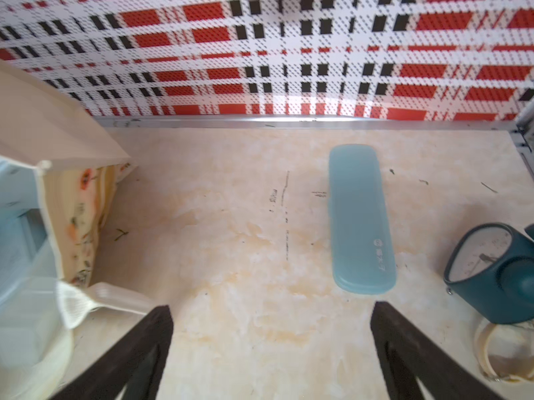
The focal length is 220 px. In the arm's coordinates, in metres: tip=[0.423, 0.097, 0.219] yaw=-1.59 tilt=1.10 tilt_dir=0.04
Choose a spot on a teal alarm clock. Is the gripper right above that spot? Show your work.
Teal alarm clock: at (514, 273)
Where the gripper would land: (292, 354)
Offset right in the picture ≈ 0.201 m
Offset up in the picture ≈ 0.051 m
Picture right, in the arm's axes = (cos(yaw), sin(yaw)) = (cos(-1.59), sin(-1.59)) = (-0.019, -1.000)
Picture up, in the arm's axes = (-sin(yaw), cos(yaw)) = (1.000, -0.019)
Move = offset right · picture right + offset up · picture up = 0.201 · (-0.019, -1.000) + 0.051 · (1.000, -0.019) = (0.047, -0.202) m
New position = tip + move = (0.423, 0.097) + (0.047, -0.202) = (0.470, -0.105) m
Length of the move = √(0.047² + (-0.202)²) = 0.207 m
Lined up (within 0.02 m)? 0.207 ≥ 0.02, so no
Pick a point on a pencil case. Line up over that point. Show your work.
Pencil case: at (358, 222)
Where the gripper would land: (292, 354)
Offset right in the picture ≈ 0.100 m
Offset up in the picture ≈ 0.141 m
Picture right, in the arm's axes = (cos(yaw), sin(yaw)) = (cos(-1.59), sin(-1.59)) = (-0.019, -1.000)
Picture up, in the arm's axes = (-sin(yaw), cos(yaw)) = (1.000, -0.019)
Move = offset right · picture right + offset up · picture up = 0.100 · (-0.019, -1.000) + 0.141 · (1.000, -0.019) = (0.139, -0.103) m
New position = tip + move = (0.423, 0.097) + (0.139, -0.103) = (0.562, -0.006) m
Length of the move = √(0.139² + (-0.103)²) = 0.173 m
Lined up already (within 0.02 m)? 0.173 ≥ 0.02, so no
